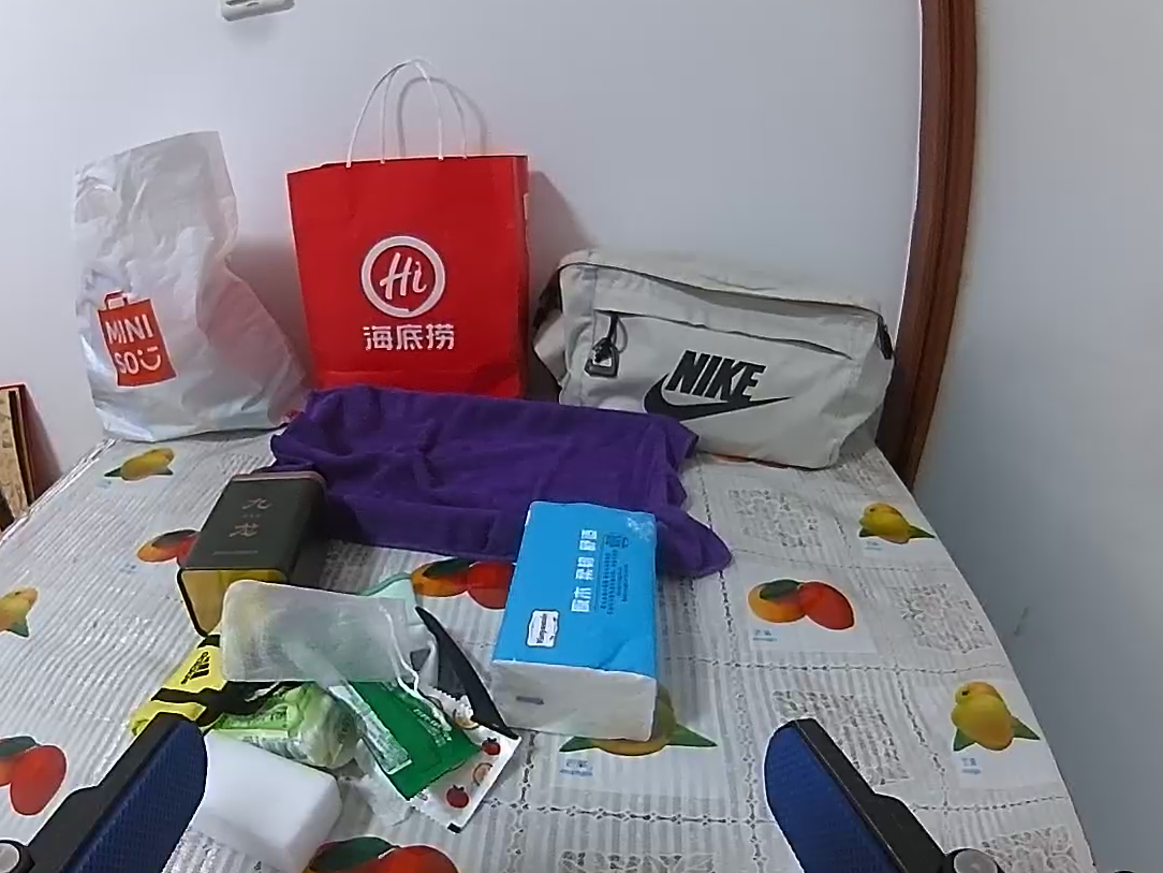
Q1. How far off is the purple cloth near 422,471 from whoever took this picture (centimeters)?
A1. roughly 56.3 centimeters

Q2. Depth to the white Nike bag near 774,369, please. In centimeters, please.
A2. roughly 58.3 centimeters

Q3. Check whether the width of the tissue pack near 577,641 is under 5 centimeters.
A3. no

